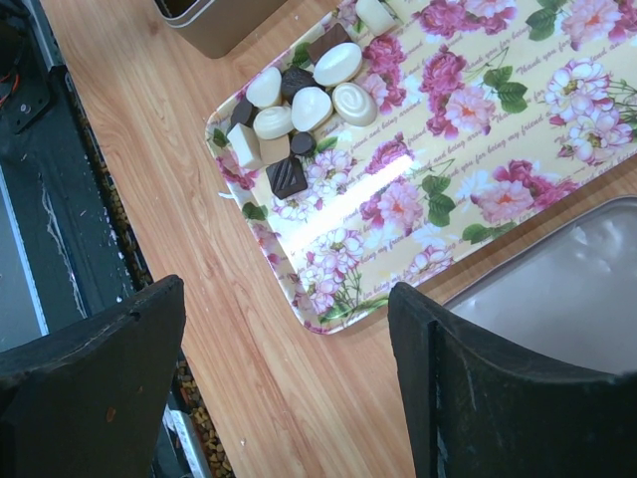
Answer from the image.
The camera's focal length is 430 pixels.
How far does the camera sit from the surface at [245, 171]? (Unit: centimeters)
36.0
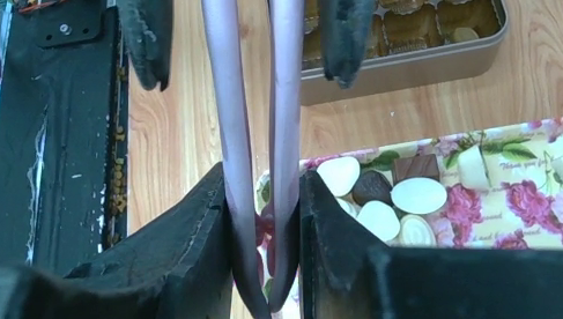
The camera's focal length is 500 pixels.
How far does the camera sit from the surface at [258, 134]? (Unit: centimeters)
43.0
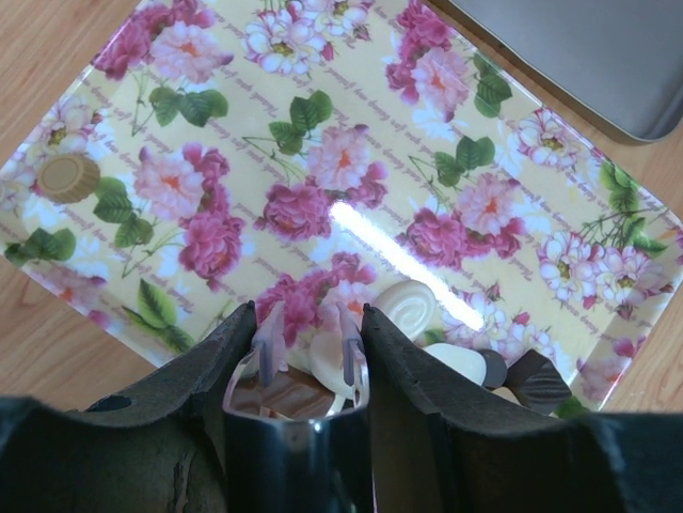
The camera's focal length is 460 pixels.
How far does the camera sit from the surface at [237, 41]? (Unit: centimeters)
22.5
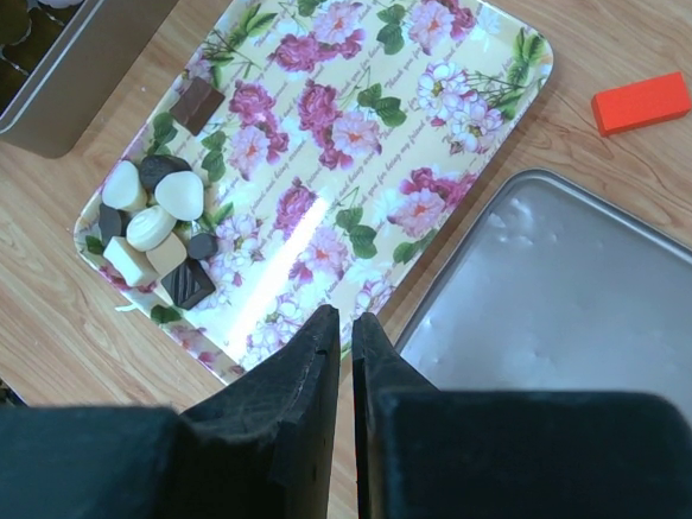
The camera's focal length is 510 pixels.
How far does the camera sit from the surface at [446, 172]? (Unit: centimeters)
32.6
